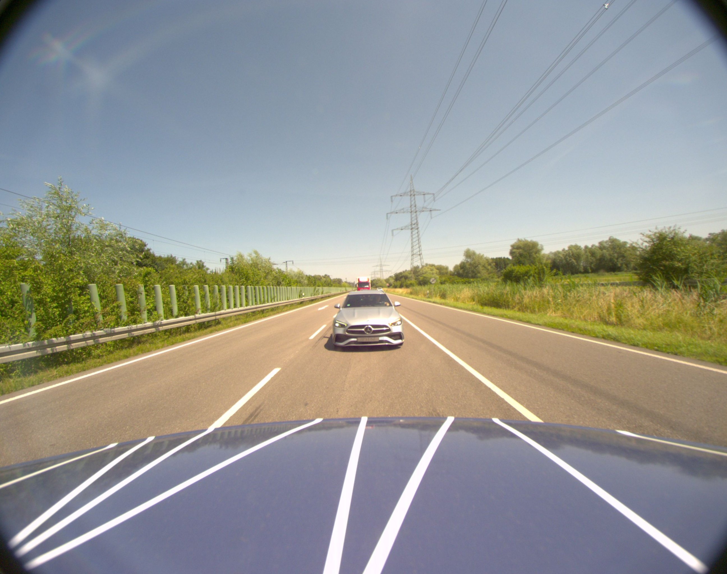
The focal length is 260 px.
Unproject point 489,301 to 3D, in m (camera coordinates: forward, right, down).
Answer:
(16.58, 8.11, 0.75)

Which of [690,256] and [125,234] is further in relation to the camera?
[690,256]

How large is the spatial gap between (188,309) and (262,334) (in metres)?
2.85

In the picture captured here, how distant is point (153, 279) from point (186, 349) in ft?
25.2

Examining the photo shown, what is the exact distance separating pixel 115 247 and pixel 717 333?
18.7 metres

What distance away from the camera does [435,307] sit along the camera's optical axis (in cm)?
1910

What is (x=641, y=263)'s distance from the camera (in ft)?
48.3

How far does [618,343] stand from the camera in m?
6.25

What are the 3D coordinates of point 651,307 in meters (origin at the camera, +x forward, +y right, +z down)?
(8.36, 9.39, 0.58)

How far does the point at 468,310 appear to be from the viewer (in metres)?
15.6

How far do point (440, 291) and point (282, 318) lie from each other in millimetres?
20665

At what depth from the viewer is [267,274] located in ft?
86.7

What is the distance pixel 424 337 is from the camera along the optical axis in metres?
8.13

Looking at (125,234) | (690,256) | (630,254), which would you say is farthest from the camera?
(630,254)

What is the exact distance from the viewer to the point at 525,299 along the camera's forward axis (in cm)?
1365

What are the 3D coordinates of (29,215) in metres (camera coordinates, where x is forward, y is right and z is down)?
(9.21, -12.10, -2.69)

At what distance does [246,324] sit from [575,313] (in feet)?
48.4

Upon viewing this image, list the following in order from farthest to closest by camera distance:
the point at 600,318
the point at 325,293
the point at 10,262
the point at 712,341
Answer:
the point at 325,293
the point at 600,318
the point at 10,262
the point at 712,341

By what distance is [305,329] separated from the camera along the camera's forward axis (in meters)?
10.7

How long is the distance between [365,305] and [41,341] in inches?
319

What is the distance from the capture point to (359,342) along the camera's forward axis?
6202 mm

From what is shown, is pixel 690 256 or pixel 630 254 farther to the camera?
pixel 630 254
